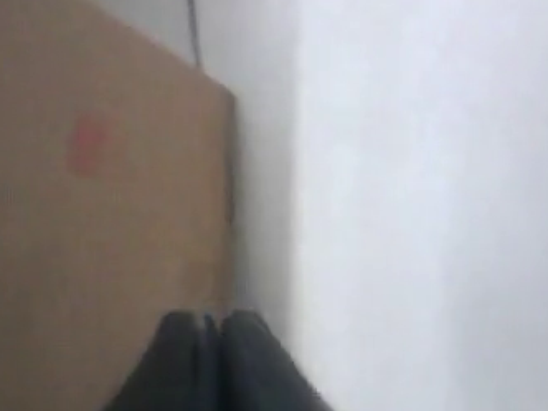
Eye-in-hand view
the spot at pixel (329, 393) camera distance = 12 inches.
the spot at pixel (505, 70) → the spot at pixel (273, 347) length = 8 inches.
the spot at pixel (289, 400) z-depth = 4 inches.
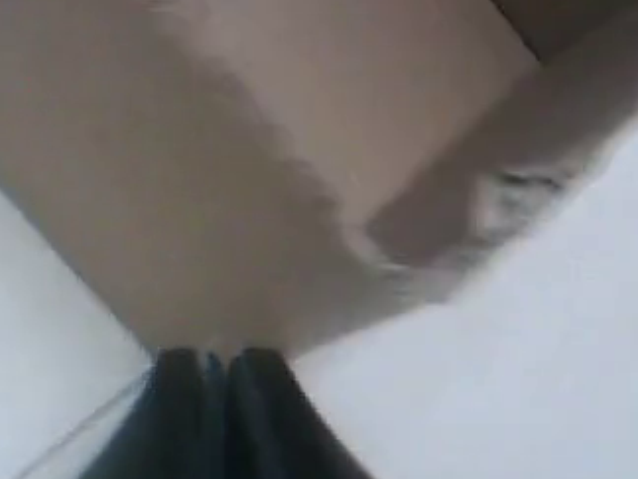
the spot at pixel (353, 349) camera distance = 14 inches.
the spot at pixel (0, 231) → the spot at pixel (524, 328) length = 8 inches.
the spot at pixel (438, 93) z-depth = 16 inches.
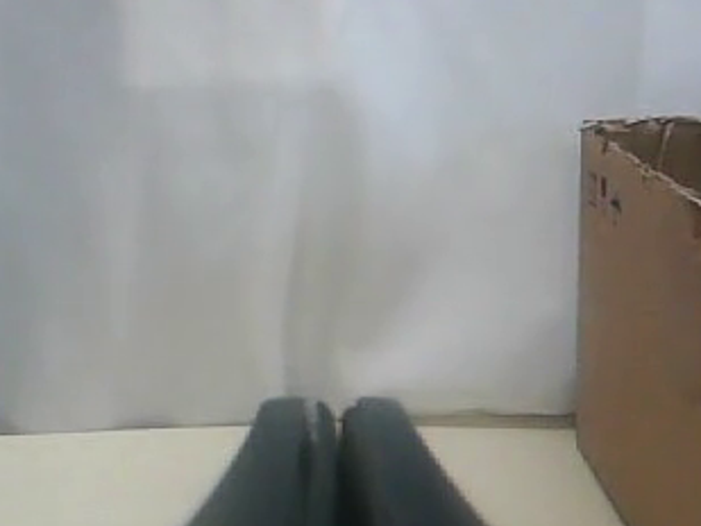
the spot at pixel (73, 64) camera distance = 27 inches.
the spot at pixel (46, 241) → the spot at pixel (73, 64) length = 5 inches.
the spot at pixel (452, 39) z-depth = 27 inches.
